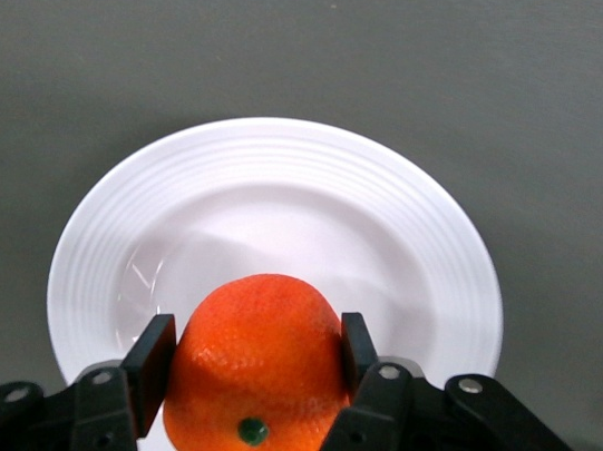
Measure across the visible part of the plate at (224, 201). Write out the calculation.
Physical size ≈ 20.2 cm
Edges: (55, 249), (488, 254)
Size in pixels = √((488 - 55)² + (254 - 249)²) = 433 px
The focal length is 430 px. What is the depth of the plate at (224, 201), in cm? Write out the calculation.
Distance from the camera = focal length · physical size / size in pixels = 430 · 20.2 / 433 = 20.1 cm
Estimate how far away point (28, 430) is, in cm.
10.0
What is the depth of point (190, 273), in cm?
22.4
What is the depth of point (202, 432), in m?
0.134
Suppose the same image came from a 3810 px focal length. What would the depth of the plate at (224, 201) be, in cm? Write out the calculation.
Distance from the camera = focal length · physical size / size in pixels = 3810 · 20.2 / 433 = 177.7 cm
